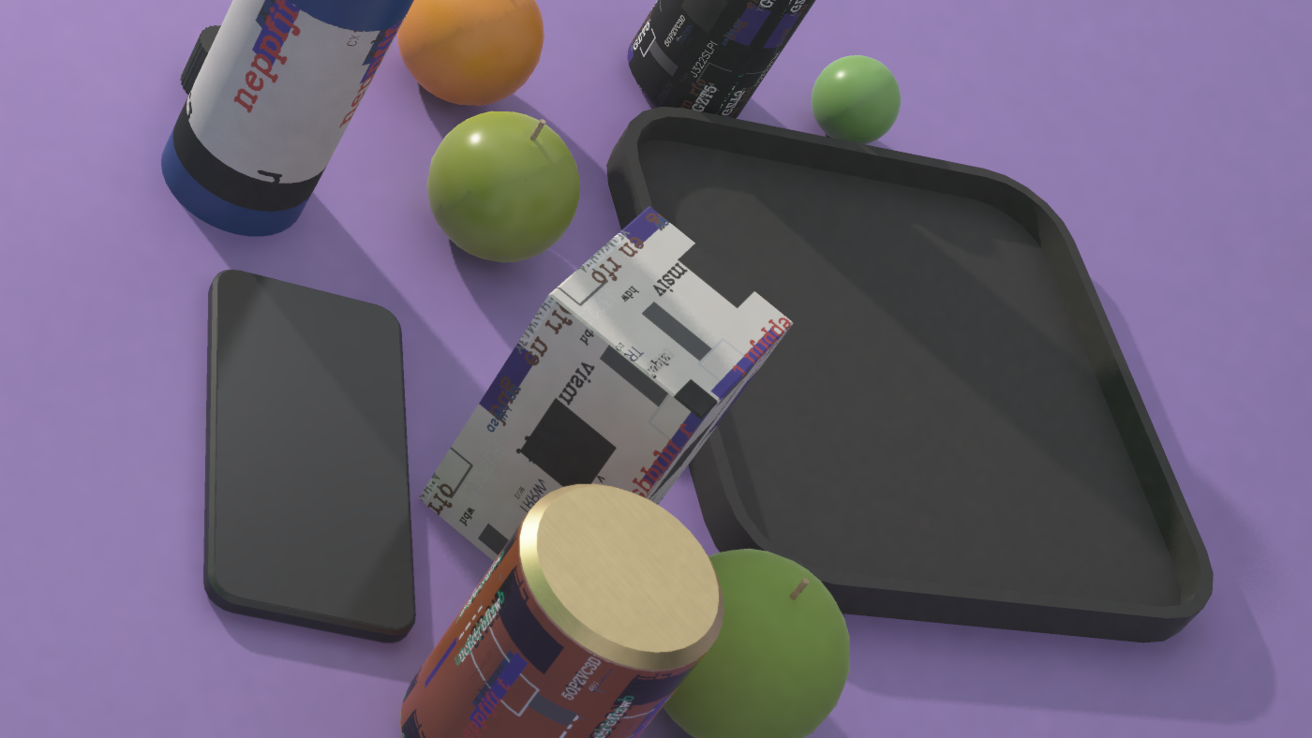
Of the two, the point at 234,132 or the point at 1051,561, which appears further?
the point at 1051,561

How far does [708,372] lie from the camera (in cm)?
90.9

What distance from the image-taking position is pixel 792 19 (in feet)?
3.816

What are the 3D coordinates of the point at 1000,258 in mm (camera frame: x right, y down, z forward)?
(165, -53, 1245)

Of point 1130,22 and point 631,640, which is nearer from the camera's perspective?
point 631,640

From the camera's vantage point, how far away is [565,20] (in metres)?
1.215

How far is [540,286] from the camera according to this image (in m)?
1.085

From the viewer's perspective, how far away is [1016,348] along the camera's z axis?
3.947 feet

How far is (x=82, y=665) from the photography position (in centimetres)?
85.8

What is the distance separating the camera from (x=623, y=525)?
854 millimetres

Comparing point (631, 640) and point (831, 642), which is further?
point (831, 642)

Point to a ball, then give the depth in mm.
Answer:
(856,99), 1221 mm

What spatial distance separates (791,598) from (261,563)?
18.8cm

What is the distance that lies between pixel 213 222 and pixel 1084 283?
436 mm

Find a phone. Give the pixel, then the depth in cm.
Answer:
(306,460), 95.0 cm

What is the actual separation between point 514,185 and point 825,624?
0.229 m

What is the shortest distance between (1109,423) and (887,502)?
0.158 meters

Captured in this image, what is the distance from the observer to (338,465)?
95.6 centimetres

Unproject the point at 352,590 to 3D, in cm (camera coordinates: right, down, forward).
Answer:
(-10.8, 7.9, 92.0)
